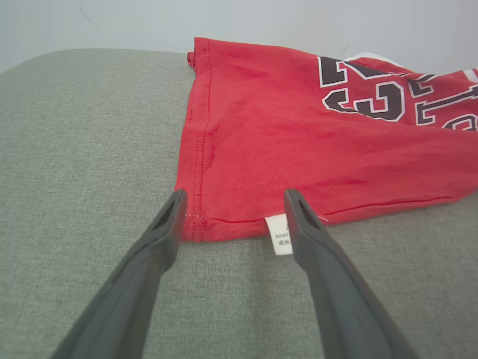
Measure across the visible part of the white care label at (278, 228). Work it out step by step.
Real size ≈ 2.5 cm
Edge pixels: (275, 215), (284, 254)
Apparent size = √((284 − 275)² + (254 − 215)²) = 40 px
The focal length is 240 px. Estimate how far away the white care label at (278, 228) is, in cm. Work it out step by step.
Distance from the camera = focal length × real size / apparent size = 240 × 2.5 / 40 = 15.0 cm
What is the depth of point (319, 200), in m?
0.170
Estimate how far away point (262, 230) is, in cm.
15.5
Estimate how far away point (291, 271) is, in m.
0.144
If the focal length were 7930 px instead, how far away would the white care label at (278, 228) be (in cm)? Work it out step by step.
Distance from the camera = focal length × real size / apparent size = 7930 × 2.5 / 40 = 495.6 cm
